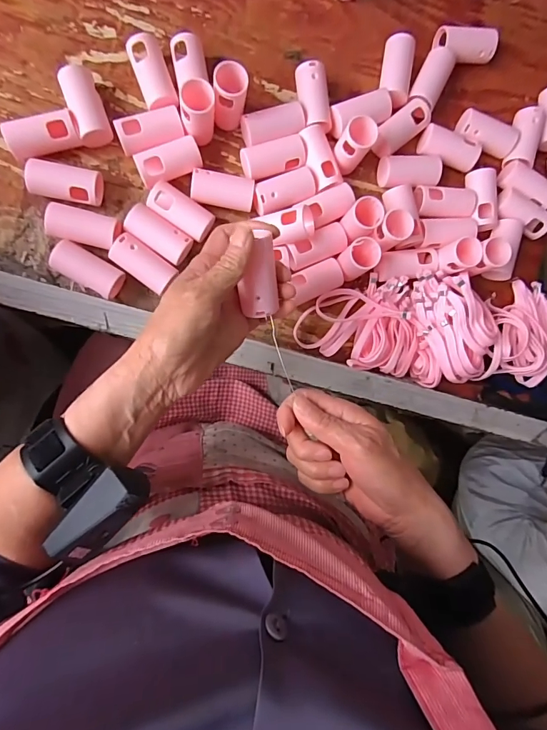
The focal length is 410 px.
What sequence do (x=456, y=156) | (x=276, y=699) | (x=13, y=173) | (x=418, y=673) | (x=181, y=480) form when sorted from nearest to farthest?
(x=276, y=699), (x=418, y=673), (x=181, y=480), (x=13, y=173), (x=456, y=156)

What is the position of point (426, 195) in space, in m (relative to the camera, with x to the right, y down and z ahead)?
(0.162, -0.180, 0.431)

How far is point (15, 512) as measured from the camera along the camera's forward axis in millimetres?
256

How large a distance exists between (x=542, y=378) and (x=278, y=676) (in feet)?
1.415

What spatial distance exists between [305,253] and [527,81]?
35.4 centimetres

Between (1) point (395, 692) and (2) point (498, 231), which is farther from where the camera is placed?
(2) point (498, 231)

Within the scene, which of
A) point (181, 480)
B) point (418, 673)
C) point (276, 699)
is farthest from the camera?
point (181, 480)

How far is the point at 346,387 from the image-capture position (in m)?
0.430

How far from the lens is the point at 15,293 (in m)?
0.373

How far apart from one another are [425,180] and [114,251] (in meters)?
0.332

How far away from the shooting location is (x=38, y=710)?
0.149 metres

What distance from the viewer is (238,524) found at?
228 mm

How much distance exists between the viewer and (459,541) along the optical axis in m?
0.298

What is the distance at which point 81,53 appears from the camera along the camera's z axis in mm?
404

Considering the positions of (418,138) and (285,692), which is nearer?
(285,692)

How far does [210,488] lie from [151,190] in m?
0.285

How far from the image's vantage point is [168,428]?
1.492 feet

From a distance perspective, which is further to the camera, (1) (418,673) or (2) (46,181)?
(2) (46,181)

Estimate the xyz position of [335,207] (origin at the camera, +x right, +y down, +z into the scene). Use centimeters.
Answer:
(6.3, -16.1, 41.7)

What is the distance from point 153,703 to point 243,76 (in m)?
0.450

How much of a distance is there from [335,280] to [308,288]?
2.9 centimetres

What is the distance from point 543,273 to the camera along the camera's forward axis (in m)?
0.477

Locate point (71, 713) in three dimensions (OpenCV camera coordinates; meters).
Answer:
(-0.072, 0.125, 0.146)
